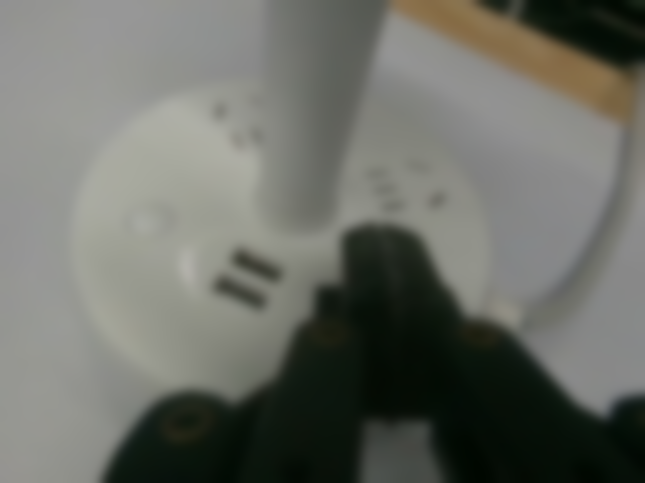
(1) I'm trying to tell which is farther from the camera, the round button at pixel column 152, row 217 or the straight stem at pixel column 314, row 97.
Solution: the round button
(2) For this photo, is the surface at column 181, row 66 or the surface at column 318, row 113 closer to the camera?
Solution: the surface at column 318, row 113
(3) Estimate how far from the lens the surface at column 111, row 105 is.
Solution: 17.9 centimeters
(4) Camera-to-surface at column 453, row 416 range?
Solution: 6.7 centimeters
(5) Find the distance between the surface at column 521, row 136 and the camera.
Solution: 20.8 centimeters
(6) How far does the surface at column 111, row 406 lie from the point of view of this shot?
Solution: 11.8 centimeters
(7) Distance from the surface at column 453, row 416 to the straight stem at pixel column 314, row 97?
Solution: 6.2 centimeters
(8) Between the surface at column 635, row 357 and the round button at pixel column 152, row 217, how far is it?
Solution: 16.2 centimeters
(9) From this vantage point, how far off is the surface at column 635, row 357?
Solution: 15.0 centimeters
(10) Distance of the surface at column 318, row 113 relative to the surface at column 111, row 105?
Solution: 12.6 centimeters
